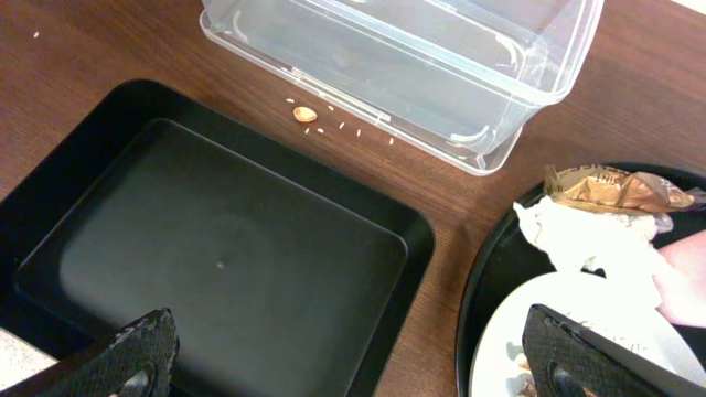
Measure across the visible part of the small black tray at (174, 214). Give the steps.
True span ≈ 27.2 cm
Edges: (24, 179), (386, 358)
Span in the image = √((386 − 24)² + (358 − 179)²) = 404 px
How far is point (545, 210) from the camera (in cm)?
28.2
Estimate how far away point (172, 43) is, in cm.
34.4
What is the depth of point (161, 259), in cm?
26.7
